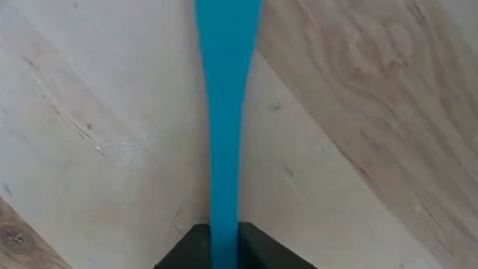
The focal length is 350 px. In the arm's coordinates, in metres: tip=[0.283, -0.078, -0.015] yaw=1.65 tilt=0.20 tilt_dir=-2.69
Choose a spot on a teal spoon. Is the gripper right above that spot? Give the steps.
Teal spoon: pixel (227, 109)
Going straight down, the gripper lands at: (226, 238)
Error right in the picture ≈ 0.000 m
Error up in the picture ≈ 0.039 m
Picture right, in the arm's axes = (cos(yaw), sin(yaw)) = (cos(1.65), sin(1.65)) = (-0.079, 0.997)
Picture up, in the arm's axes = (-sin(yaw), cos(yaw)) = (-0.997, -0.079)
Move = error right × picture right + error up × picture up = 0.000 × (-0.079, 0.997) + 0.039 × (-0.997, -0.079) = (-0.039, -0.003) m
New position = tip + move = (0.283, -0.078) + (-0.039, -0.003) = (0.244, -0.081) m
Length of the move = √((-0.039)² + (-0.003)²) = 0.039 m
Lined up (within 0.02 m)? 0.039 ≥ 0.02, so no
